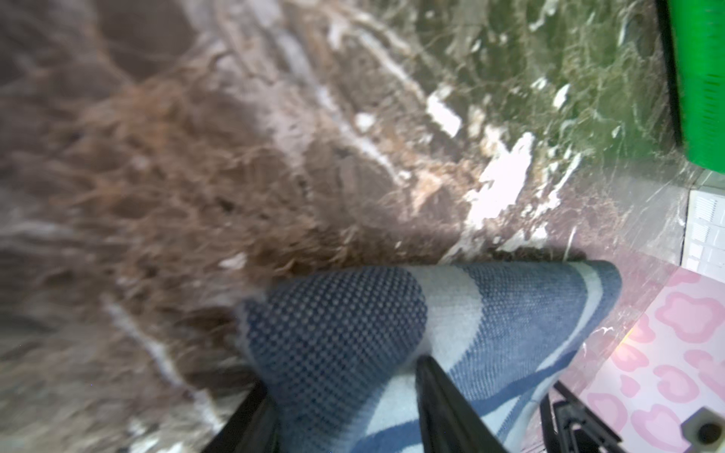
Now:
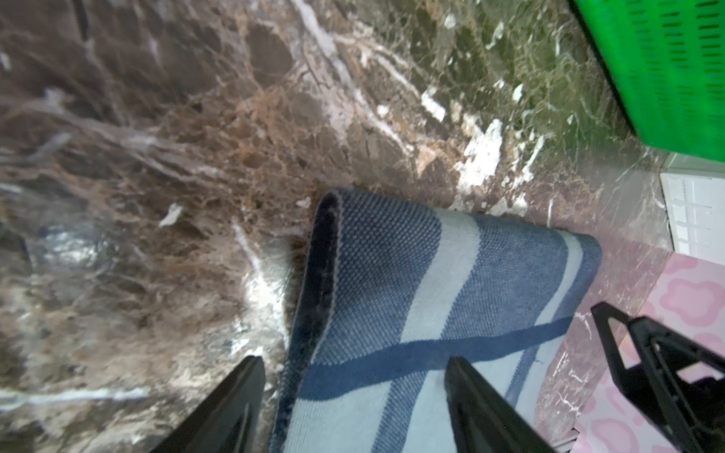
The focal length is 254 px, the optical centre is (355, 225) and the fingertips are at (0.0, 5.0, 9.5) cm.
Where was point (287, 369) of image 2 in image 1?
out of view
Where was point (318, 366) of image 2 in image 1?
out of view
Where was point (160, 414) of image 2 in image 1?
out of view
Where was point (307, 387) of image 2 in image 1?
out of view
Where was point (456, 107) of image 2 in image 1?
[477, 115]
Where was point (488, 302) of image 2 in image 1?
[484, 371]
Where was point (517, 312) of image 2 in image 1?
[518, 365]
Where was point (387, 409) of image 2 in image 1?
out of view
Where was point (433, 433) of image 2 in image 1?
out of view
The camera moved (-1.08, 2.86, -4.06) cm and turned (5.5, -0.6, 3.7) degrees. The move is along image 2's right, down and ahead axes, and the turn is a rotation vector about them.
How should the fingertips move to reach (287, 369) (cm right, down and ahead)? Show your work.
Match in image 1: out of view, so can't triangulate
Estimated depth ≈ 12.4 cm
Right of the camera ≈ -3.3 cm
Down from the camera ≈ 6.6 cm
From the fingertips = (right, down, depth) - fingertips = (-3.3, 6.6, 12.4) - (0.0, 5.0, 9.5) = (-3.3, 1.6, 2.9) cm
Between the fingers? no
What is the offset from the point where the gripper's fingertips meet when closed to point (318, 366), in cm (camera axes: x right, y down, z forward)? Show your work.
Match in image 1: out of view, so can't triangulate
Estimated depth ≈ 11.6 cm
Right of the camera ≈ -1.7 cm
Down from the camera ≈ 6.0 cm
From the fingertips = (right, down, depth) - fingertips = (-1.7, 6.0, 11.6) - (0.0, 5.0, 9.5) = (-1.7, 1.0, 2.1) cm
Between the fingers? no
